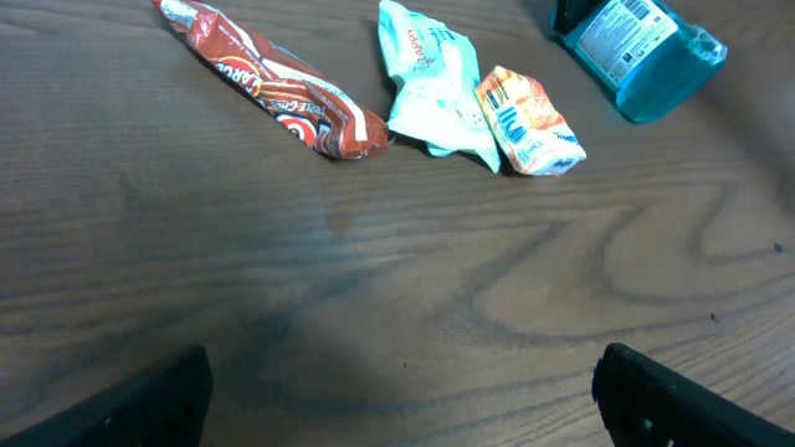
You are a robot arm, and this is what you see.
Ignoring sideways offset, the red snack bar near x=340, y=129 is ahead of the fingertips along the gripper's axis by 14.6 centimeters.
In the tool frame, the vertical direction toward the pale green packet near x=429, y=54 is up.
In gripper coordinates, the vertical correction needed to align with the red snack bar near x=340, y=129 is 2.2 centimeters up.
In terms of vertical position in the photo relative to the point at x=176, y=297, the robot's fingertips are further down.
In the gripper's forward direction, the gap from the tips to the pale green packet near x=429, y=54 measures 22.0 centimeters.
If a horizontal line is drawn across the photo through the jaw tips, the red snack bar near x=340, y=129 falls above it.
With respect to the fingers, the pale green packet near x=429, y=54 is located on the right.
